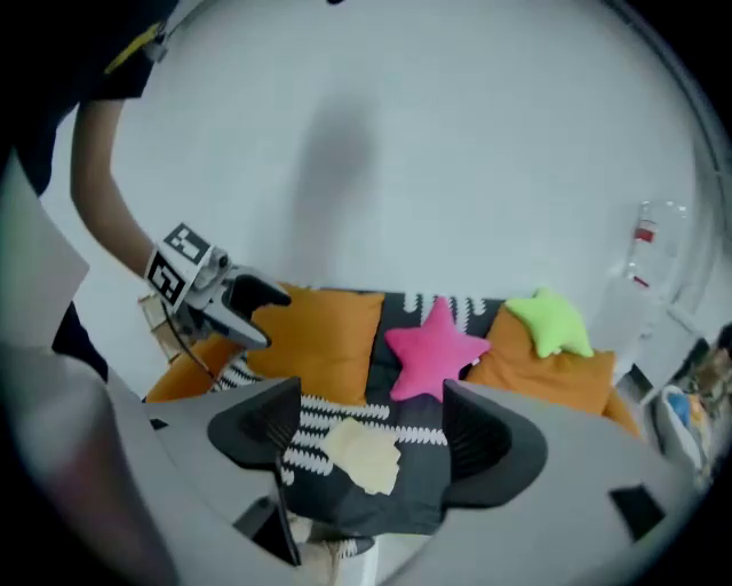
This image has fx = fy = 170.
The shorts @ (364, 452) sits 0.393 m from the camera.
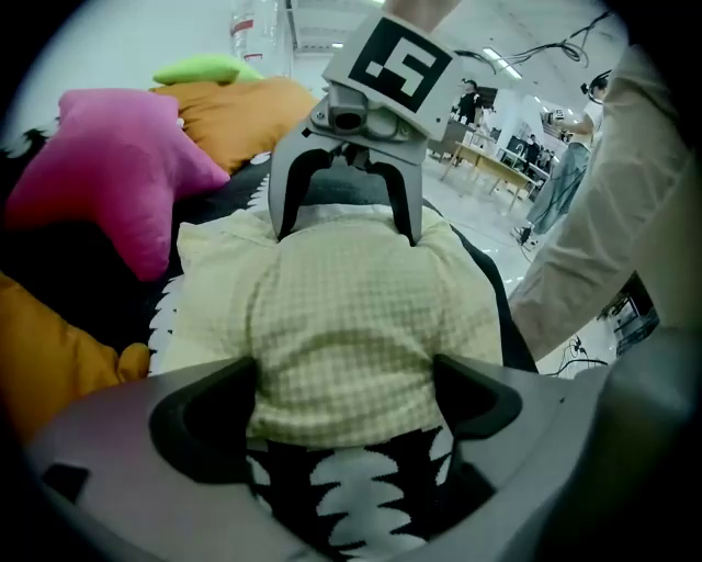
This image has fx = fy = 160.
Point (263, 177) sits 0.249 m from the camera.
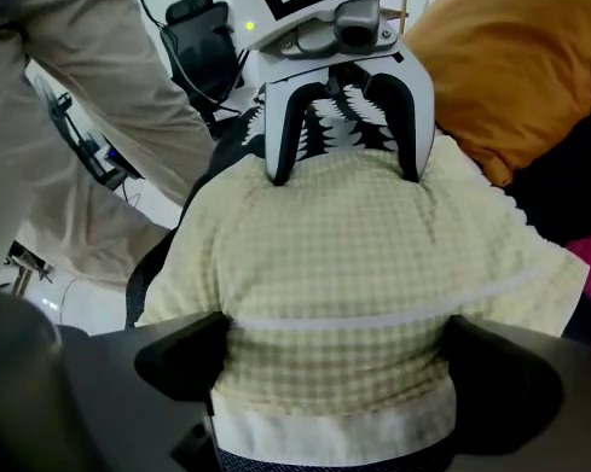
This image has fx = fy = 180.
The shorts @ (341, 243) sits 0.093 m from the camera.
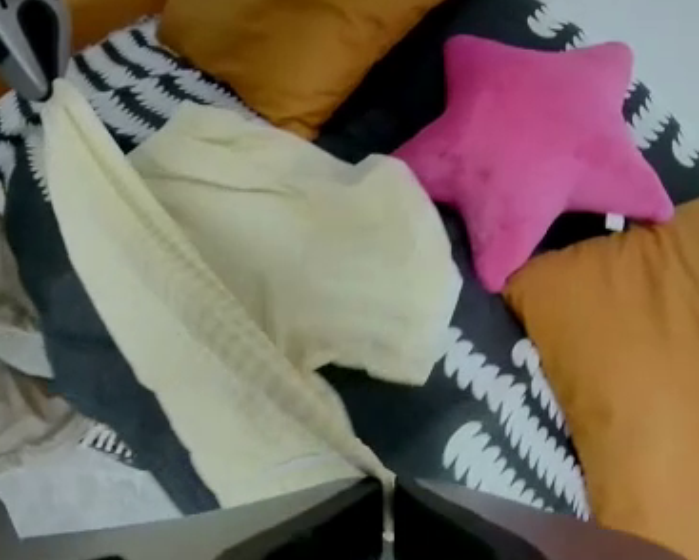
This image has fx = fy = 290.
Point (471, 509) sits 0.062 m from the camera.
